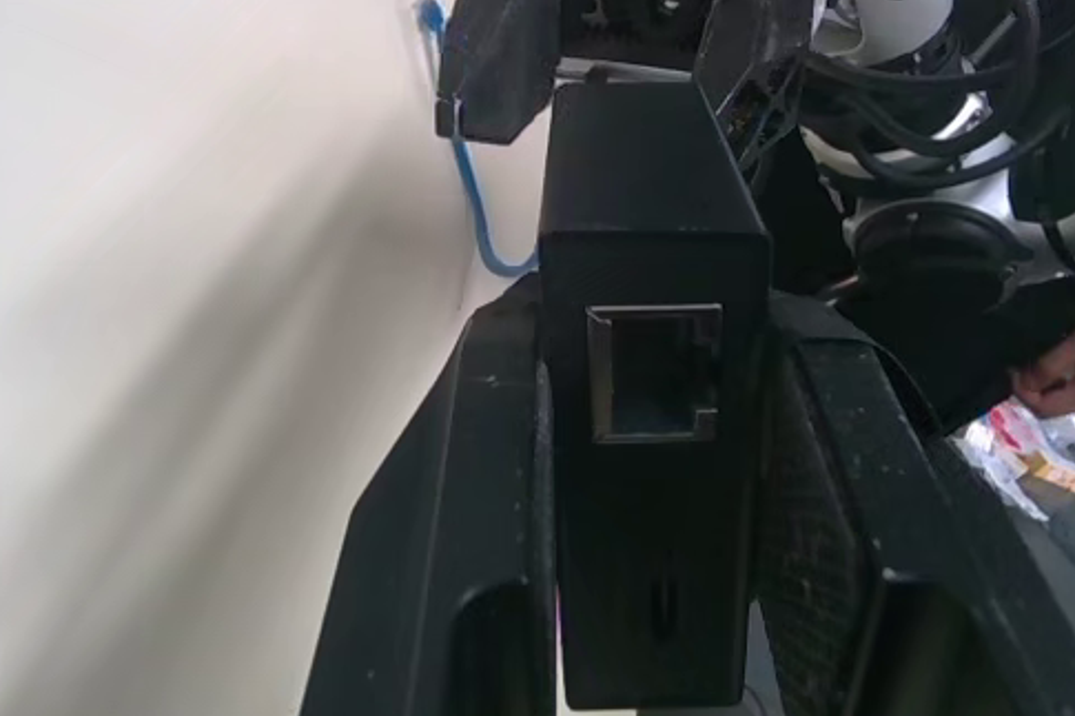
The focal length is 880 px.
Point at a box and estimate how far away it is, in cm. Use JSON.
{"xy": [648, 366], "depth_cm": 8.0}
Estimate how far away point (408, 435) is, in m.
0.07
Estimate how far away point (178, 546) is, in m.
0.19
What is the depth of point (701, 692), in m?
0.09
